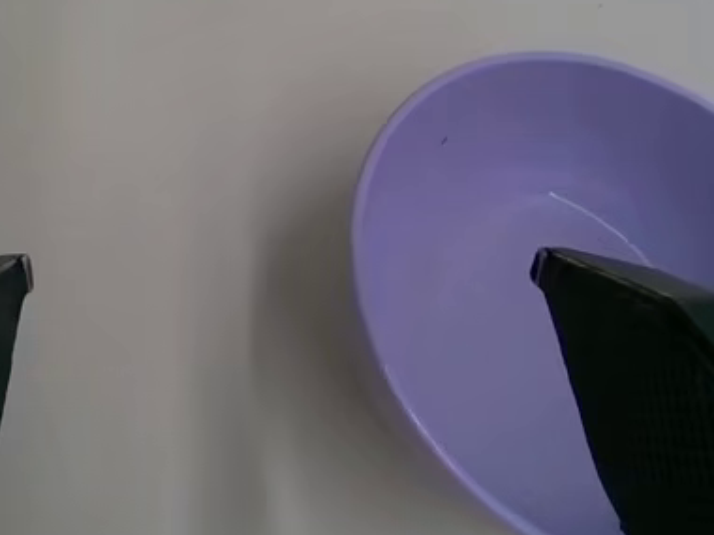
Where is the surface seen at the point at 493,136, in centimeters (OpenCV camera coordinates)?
(3.8, -3.8, 21.5)

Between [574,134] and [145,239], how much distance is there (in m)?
0.128

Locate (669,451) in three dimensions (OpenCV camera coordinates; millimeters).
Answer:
(30, 18, 78)

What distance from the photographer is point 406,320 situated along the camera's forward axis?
208 mm

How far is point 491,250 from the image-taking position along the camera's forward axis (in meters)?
0.226

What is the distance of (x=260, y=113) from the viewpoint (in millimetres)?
229

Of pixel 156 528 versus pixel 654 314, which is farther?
pixel 156 528

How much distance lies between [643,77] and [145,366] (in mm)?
155

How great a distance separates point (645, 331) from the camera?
3.25 inches

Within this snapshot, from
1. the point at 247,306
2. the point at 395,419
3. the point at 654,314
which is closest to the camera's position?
the point at 654,314

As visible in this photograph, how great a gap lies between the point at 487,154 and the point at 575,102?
0.092 feet

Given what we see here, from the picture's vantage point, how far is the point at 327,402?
0.197 metres

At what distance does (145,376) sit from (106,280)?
0.094 ft

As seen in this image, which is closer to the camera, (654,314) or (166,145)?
(654,314)

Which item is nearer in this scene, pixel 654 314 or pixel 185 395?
pixel 654 314

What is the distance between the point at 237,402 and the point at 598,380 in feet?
0.380

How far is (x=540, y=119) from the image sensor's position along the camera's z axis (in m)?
0.217

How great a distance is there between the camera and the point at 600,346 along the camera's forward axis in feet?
0.304

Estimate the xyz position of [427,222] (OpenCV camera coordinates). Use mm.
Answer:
(19, -13, 215)

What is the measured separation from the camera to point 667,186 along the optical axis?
0.230 metres

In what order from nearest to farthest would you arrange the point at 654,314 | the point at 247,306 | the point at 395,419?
the point at 654,314 → the point at 395,419 → the point at 247,306

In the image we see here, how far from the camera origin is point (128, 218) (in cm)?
20.2

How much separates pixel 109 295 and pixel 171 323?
1.8 cm
